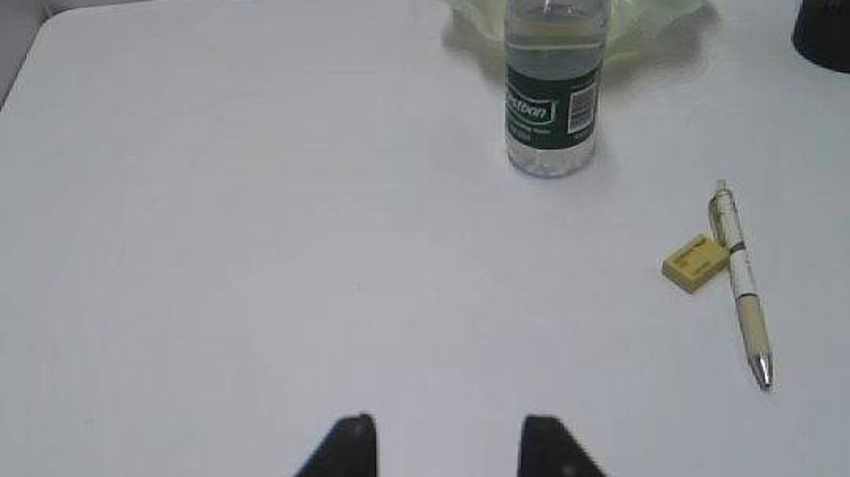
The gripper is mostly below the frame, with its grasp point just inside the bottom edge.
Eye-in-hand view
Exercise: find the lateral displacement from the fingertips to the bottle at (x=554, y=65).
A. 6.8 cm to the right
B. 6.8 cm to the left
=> A
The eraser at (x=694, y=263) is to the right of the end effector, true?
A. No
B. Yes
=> B
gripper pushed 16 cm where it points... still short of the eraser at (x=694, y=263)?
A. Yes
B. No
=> A
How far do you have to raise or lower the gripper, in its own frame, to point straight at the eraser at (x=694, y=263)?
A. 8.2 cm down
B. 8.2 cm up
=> A
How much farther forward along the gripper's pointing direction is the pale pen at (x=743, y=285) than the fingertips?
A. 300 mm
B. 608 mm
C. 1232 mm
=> A
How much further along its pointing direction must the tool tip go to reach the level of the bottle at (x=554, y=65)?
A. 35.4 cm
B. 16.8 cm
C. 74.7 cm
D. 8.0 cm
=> A
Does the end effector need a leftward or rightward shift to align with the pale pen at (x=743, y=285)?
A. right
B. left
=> A
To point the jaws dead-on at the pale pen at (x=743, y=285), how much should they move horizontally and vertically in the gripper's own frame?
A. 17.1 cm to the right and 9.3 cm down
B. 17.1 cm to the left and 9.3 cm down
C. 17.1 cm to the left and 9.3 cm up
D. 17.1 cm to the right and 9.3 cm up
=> A
